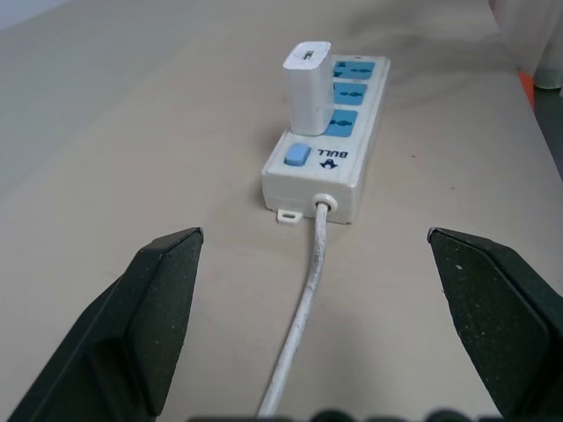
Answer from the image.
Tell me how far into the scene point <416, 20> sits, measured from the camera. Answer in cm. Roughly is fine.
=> 42 cm.
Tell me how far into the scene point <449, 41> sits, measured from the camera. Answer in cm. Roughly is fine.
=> 37 cm.
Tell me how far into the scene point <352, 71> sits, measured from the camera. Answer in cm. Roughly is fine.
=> 26 cm.
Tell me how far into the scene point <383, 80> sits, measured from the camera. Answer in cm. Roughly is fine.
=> 25 cm.
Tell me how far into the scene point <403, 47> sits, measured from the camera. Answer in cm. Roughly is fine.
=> 37 cm.
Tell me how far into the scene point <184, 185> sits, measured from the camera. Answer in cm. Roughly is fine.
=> 25 cm.
